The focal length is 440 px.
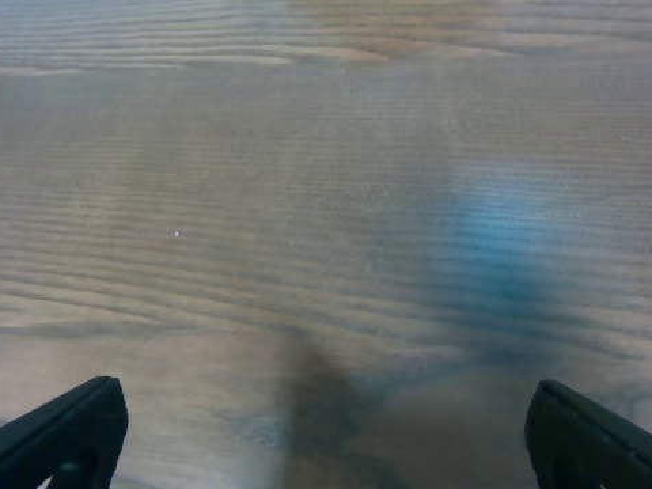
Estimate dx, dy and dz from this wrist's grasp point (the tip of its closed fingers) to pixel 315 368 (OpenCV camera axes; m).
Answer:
(-0.002, 0.019, 0.092)

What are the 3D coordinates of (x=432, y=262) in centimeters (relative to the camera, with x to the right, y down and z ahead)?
(4.9, 0.8, 20.3)

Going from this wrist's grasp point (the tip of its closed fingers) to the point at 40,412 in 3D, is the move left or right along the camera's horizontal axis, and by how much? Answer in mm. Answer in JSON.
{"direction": "left", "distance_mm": 47}

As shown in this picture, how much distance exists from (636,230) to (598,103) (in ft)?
0.26

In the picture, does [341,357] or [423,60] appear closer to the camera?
[341,357]

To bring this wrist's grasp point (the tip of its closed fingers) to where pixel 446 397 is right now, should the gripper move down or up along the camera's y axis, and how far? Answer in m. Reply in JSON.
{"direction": "down", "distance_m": 0.026}

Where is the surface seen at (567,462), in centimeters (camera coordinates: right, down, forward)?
(4.5, 4.0, 8.1)

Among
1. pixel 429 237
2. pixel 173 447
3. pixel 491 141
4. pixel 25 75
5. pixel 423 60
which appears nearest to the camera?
pixel 173 447

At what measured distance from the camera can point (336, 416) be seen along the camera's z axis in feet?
0.58

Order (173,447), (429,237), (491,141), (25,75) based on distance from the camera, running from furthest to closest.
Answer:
(25,75)
(491,141)
(429,237)
(173,447)

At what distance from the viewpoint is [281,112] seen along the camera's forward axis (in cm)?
26.6

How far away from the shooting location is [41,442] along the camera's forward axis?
6.8 centimetres

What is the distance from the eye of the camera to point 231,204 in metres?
0.24

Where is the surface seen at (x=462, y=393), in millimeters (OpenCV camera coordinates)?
(54, 59, 174)

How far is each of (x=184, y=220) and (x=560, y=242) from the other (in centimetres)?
18.6

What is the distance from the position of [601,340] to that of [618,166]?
0.299ft

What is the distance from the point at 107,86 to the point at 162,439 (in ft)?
0.80

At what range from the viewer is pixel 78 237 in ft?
0.79

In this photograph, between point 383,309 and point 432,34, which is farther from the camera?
point 432,34

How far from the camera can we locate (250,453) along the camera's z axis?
0.17 meters

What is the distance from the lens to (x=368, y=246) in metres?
0.21

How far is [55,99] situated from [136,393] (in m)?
0.23

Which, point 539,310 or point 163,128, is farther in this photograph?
point 163,128

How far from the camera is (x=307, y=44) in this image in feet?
0.97

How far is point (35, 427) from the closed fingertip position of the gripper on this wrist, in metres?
0.05

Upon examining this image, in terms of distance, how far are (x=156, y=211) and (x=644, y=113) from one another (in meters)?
0.26

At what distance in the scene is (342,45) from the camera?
28.9 centimetres
